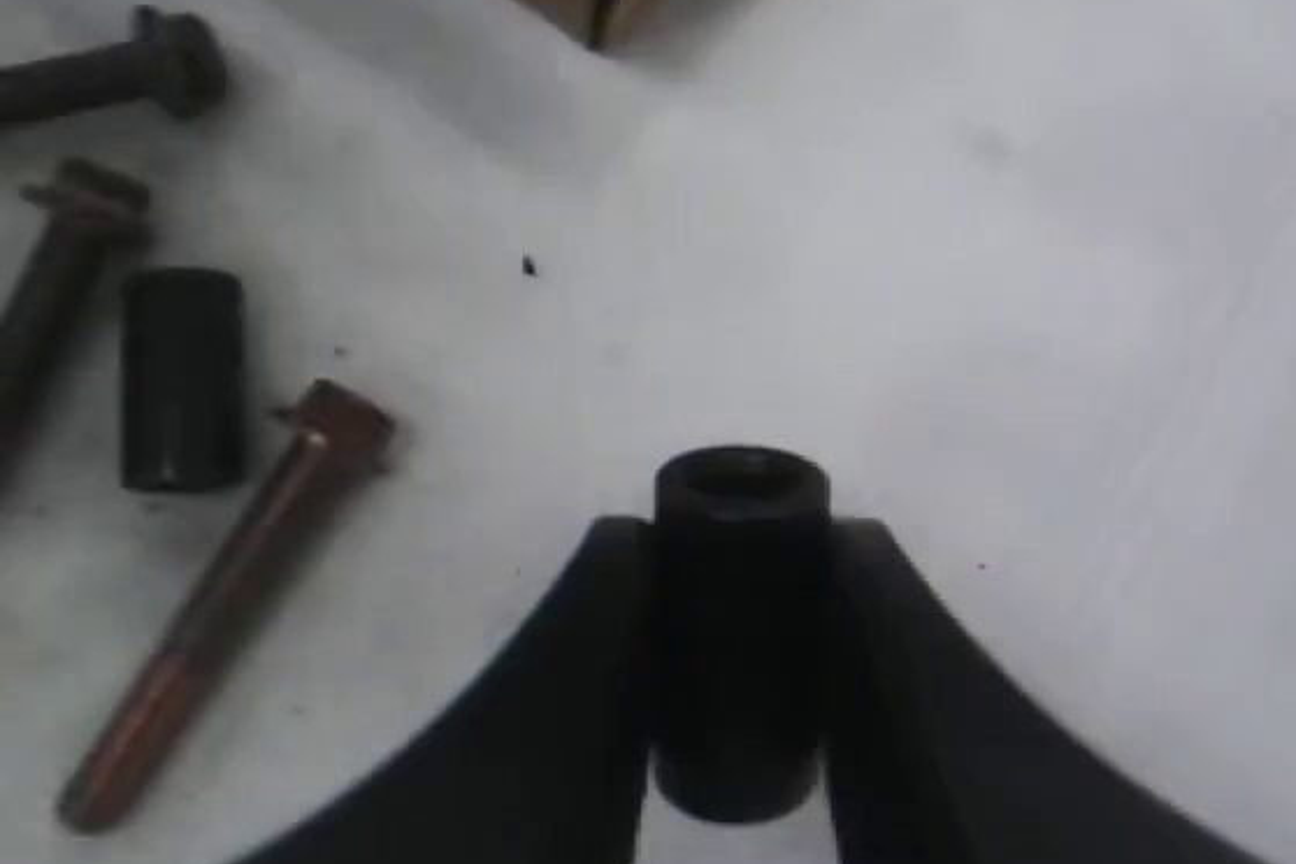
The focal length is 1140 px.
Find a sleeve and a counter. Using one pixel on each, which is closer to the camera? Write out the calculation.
Sleeve: pixel (739, 644), depth ≈ 10.5 cm
Counter: pixel (1116, 247), depth ≈ 23.3 cm
Depths: 10.5 < 23.3
Answer: sleeve
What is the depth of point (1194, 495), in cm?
22.1
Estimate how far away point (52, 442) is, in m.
0.19
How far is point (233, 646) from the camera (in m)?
0.18
